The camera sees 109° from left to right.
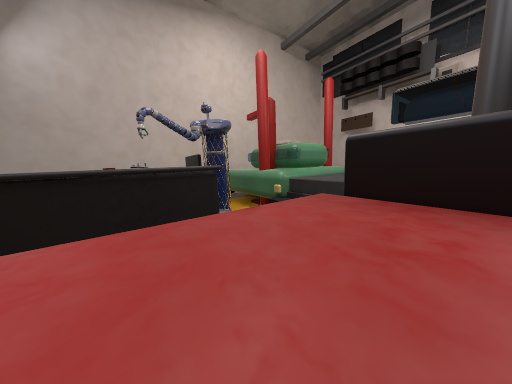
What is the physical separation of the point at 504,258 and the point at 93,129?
230.36 inches

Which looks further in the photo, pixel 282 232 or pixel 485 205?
pixel 485 205

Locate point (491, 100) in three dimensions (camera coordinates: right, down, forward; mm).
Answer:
(1157, -449, 892)

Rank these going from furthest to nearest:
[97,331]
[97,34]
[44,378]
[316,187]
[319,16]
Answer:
1. [319,16]
2. [97,34]
3. [316,187]
4. [97,331]
5. [44,378]

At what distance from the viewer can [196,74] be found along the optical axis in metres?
5.329

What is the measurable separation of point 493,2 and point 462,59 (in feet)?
21.733

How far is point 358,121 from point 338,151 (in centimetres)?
144.0

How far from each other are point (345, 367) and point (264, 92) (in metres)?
4.123

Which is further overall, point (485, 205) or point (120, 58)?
point (120, 58)

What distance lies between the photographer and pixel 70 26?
3.820m

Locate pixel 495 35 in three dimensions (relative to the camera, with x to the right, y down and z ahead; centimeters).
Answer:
(114.0, -74.5, 86.4)

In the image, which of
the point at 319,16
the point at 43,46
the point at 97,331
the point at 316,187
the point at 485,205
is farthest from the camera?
the point at 319,16

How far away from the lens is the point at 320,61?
8.283 meters

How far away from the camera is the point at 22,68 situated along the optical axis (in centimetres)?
352.1

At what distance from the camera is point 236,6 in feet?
17.980

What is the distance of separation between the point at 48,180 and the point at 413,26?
9.174 meters

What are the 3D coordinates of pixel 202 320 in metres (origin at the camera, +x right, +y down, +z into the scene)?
(-0.034, 0.083, 0.117)

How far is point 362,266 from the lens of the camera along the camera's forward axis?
16.9cm

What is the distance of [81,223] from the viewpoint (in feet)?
3.648

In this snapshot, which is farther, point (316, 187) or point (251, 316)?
point (316, 187)

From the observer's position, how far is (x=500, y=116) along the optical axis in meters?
0.297

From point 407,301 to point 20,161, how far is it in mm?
5984

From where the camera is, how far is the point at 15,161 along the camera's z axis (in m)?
3.589
